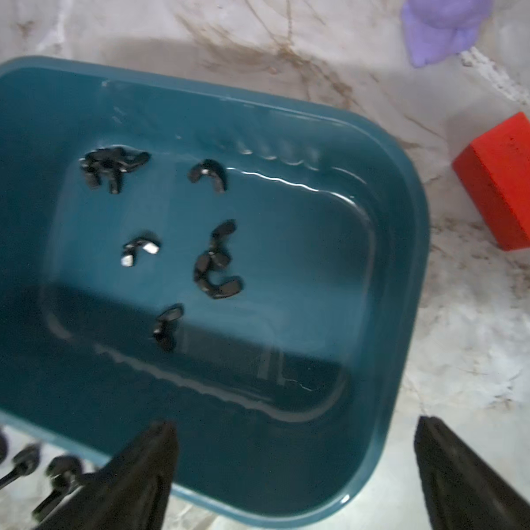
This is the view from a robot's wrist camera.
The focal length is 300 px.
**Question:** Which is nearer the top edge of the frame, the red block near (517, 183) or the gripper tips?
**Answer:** The red block near (517, 183) is nearer the top of the frame than the gripper tips.

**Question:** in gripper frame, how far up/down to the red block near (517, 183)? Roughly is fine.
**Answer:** The TCP, moving up or down in the gripper's own frame to center on the red block near (517, 183), needs to go 6 centimetres up.

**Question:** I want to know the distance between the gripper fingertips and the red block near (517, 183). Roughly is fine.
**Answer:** The separation between the fingertips and the red block near (517, 183) measures 15 centimetres.

